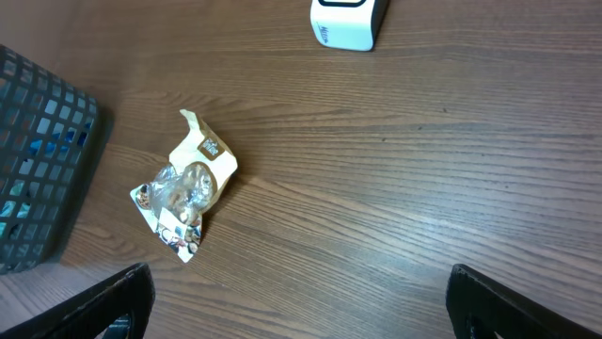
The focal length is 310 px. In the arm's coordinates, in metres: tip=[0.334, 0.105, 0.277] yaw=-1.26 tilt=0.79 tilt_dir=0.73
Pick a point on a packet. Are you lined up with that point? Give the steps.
Packet: pixel (172, 199)
Going straight down, the gripper lands at: (395, 262)
Error right in the picture ≈ -0.316 m
Error up in the picture ≈ 0.087 m
Picture right, in the arm's axes = (cos(yaw), sin(yaw)) = (cos(-1.26), sin(-1.26)) = (0.306, -0.952)
Picture up, in the arm's axes = (-sin(yaw), cos(yaw)) = (0.952, 0.306)
Move = error right × picture right + error up × picture up = -0.316 × (0.306, -0.952) + 0.087 × (0.952, 0.306) = (-0.014, 0.327) m
Goal = tip + move = (0.334, 0.105) + (-0.014, 0.327) = (0.320, 0.432) m
Length of the move = √((-0.014)² + 0.327²) = 0.327 m
Lined up (within 0.02 m)? 0.327 ≥ 0.02, so no
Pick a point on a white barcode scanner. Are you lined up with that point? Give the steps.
White barcode scanner: pixel (345, 19)
Going straight down, the gripper lands at: (395, 262)
Error right in the picture ≈ -0.033 m
Error up in the picture ≈ 0.302 m
Picture right, in the arm's axes = (cos(yaw), sin(yaw)) = (cos(-1.26), sin(-1.26)) = (0.306, -0.952)
Picture up, in the arm's axes = (-sin(yaw), cos(yaw)) = (0.952, 0.306)
Move = error right × picture right + error up × picture up = -0.033 × (0.306, -0.952) + 0.302 × (0.952, 0.306) = (0.277, 0.124) m
Goal = tip + move = (0.334, 0.105) + (0.277, 0.124) = (0.611, 0.229) m
Length of the move = √(0.277² + 0.124²) = 0.303 m
Lined up (within 0.02 m)? 0.303 ≥ 0.02, so no
